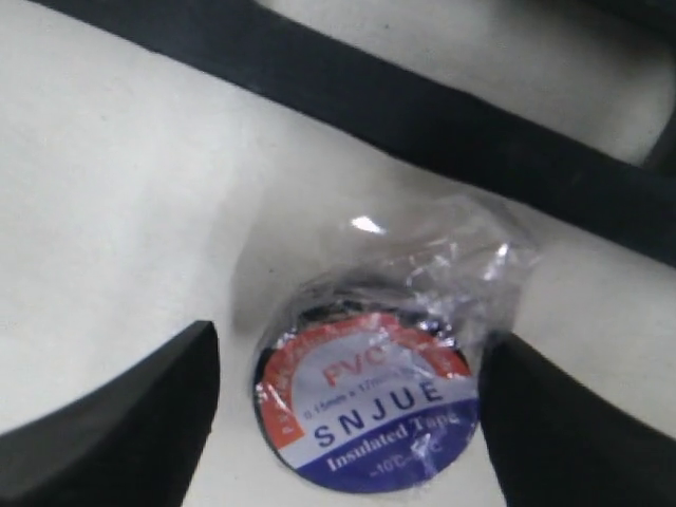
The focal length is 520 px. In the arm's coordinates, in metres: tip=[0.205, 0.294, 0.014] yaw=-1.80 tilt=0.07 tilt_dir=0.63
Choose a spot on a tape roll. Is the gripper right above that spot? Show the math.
Tape roll: at (370, 406)
Spot straight below the gripper: (343, 380)
Offset right in the picture ~ 0.007 m
Offset up in the picture ~ -0.007 m
Picture right, in the arm's axes = (cos(yaw), sin(yaw)) = (cos(-1.80), sin(-1.80)) = (-0.227, -0.974)
Picture up, in the arm's axes = (-sin(yaw), cos(yaw)) = (0.974, -0.227)
Move = offset right * picture right + offset up * picture up = 0.007 * (-0.227, -0.974) + (-0.007) * (0.974, -0.227) = (-0.008, -0.005) m
Target = tip + move = (0.205, 0.294) + (-0.008, -0.005) = (0.197, 0.289) m
Length of the move = sqrt((-0.008)**2 + (-0.005)**2) = 0.009 m
Lined up (within 0.02 m)? 0.009 < 0.02, so yes
